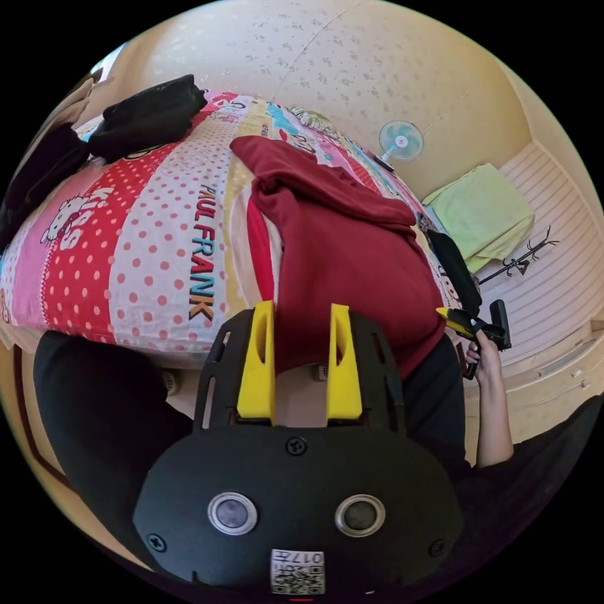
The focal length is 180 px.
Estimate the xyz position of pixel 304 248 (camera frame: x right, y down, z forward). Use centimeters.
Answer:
(0.0, -6.4, 18.5)

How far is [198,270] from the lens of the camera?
0.139 metres

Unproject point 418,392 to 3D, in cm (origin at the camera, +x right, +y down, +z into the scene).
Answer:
(23.7, 17.5, 30.1)

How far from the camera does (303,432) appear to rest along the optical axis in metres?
0.050

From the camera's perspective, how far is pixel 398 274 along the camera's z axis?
0.295 metres

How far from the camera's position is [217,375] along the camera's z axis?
0.237ft

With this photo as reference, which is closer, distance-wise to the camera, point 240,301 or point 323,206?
point 240,301

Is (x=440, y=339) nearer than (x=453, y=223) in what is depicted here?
Yes

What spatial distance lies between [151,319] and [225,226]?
0.117 m

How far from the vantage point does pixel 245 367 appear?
0.077 metres

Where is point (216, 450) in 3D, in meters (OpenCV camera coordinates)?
(-0.028, 0.046, 0.042)

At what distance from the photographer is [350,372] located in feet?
0.250

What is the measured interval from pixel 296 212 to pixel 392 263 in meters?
0.206

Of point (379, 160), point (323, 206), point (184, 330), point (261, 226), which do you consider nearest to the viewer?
point (184, 330)

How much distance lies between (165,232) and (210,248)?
0.166 ft

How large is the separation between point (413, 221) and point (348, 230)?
0.892 feet

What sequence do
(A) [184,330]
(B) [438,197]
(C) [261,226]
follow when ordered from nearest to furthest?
(A) [184,330] < (C) [261,226] < (B) [438,197]

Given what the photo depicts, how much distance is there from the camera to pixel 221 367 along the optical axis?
7.6cm

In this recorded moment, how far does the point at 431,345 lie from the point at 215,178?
52.5cm

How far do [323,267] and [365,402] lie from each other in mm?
165

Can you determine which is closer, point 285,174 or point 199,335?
point 199,335

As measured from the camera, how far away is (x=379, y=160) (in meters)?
1.071

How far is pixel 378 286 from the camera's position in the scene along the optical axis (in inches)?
9.80
